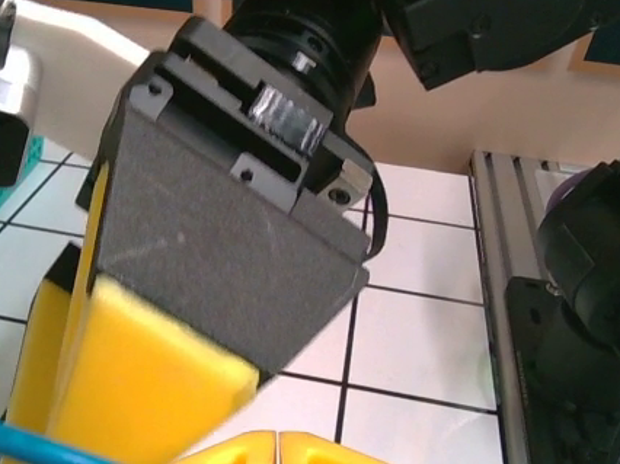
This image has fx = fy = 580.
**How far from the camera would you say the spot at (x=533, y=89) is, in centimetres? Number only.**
60

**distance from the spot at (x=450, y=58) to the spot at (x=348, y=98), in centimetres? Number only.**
4

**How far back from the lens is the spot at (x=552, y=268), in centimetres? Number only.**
33

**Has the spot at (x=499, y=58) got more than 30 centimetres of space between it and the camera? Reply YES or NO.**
NO.

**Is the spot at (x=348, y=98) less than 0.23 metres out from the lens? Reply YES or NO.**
YES.

